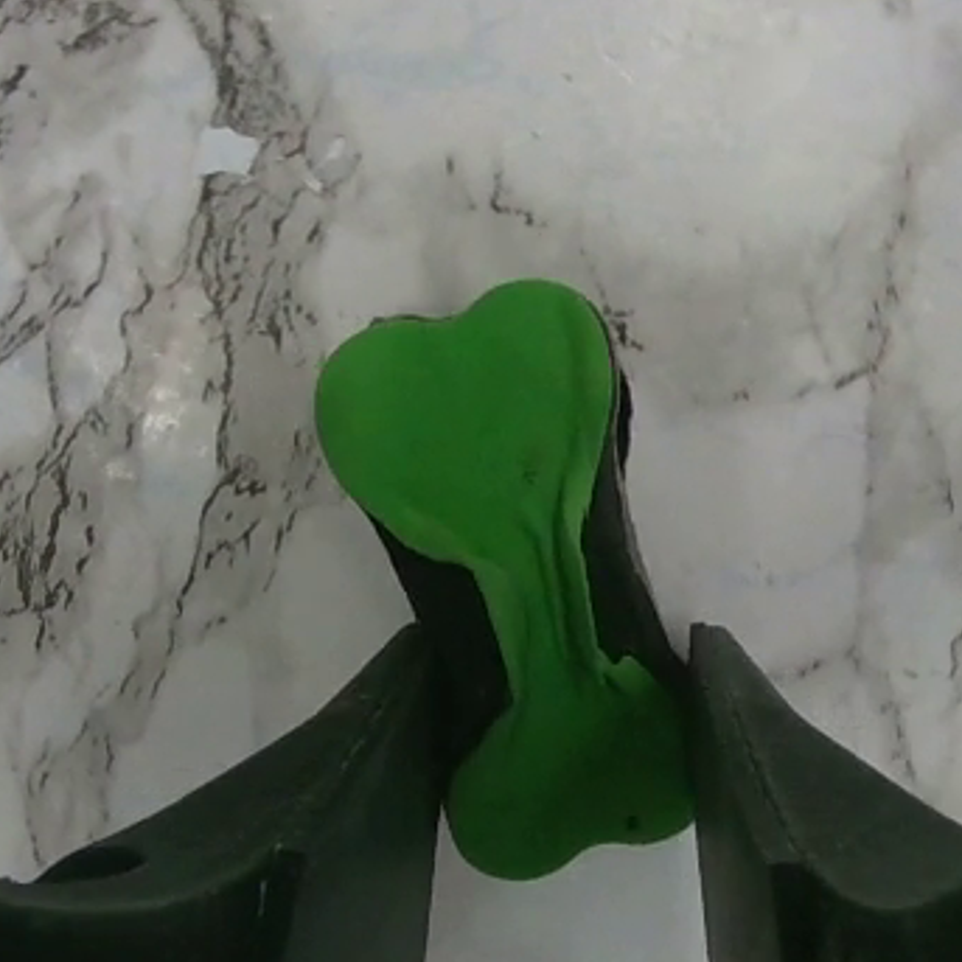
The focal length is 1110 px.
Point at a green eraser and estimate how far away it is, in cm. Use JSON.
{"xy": [461, 424], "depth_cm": 12.3}
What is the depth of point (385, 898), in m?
0.101
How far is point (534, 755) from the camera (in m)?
0.133
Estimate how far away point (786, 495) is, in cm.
15.2
